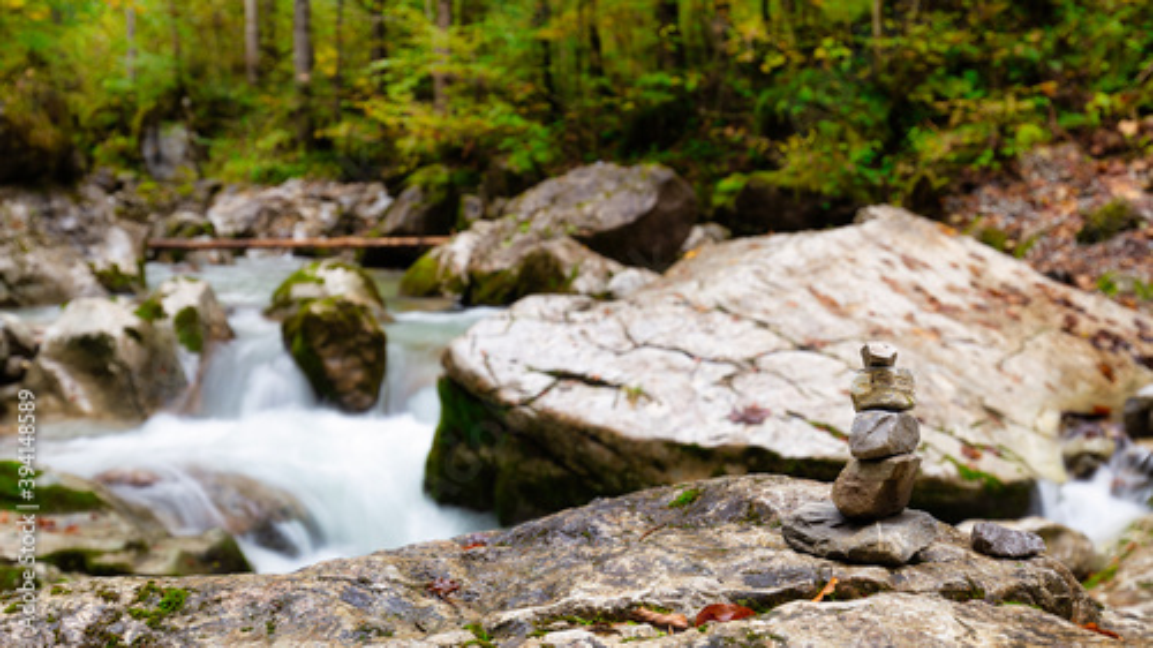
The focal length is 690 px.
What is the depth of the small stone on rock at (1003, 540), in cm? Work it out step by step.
Endpoints: (970, 531), (1046, 550)
Actual span ≈ 22.1 cm
Span in pixels = √((1046 - 970)² + (550 - 531)²) = 78 px
Depth = focal length · actual span / span in pixels = 690 · 22.1 / 78 = 195.5 cm
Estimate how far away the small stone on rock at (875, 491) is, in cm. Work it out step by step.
Endpoints: (831, 487), (913, 487)
Actual span ≈ 22.1 cm
Span in pixels = 913 - 831 = 82 px
Depth = focal length · actual span / span in pixels = 690 · 22.1 / 82 = 186.0 cm
